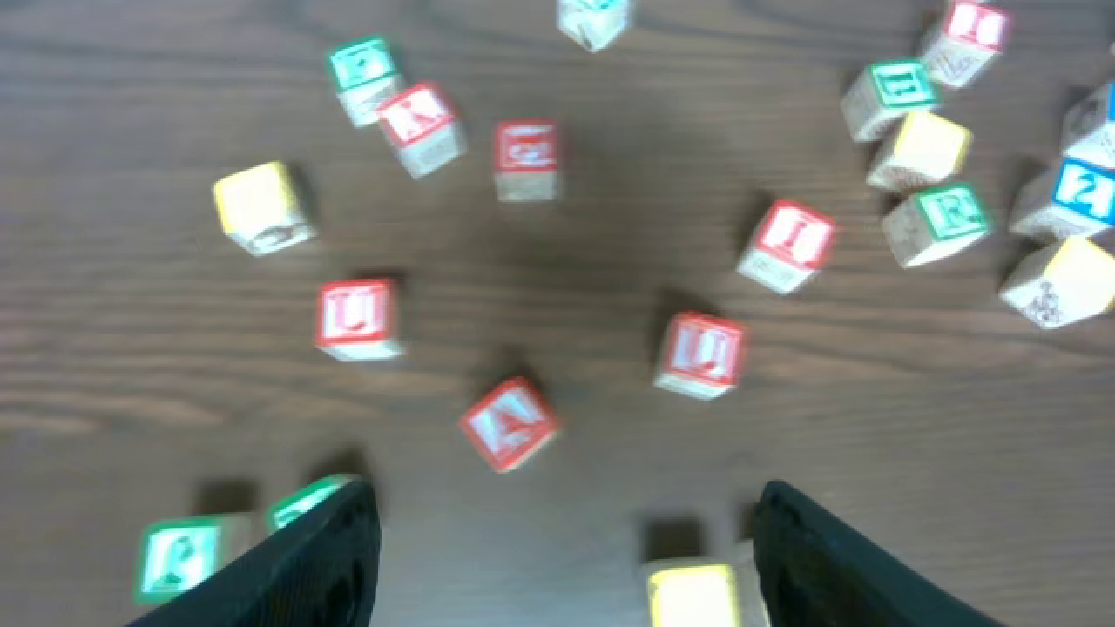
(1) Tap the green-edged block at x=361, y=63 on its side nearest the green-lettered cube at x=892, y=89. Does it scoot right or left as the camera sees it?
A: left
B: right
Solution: A
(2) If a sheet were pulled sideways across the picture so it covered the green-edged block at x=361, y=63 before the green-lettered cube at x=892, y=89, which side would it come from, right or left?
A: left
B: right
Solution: A
